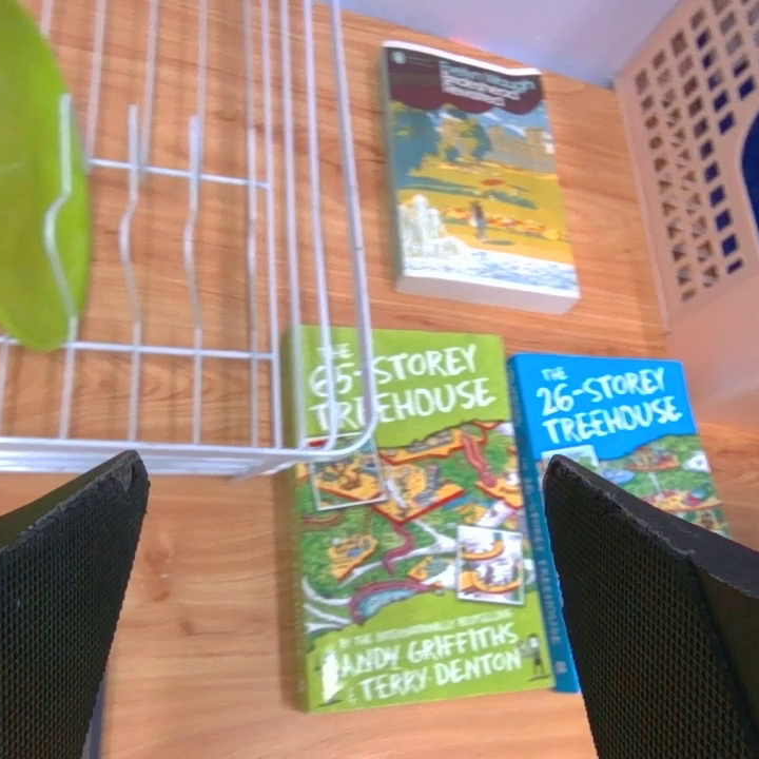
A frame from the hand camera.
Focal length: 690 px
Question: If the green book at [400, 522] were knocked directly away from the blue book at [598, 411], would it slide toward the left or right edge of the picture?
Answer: Left

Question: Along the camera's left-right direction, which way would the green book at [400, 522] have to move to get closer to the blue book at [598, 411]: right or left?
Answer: Right

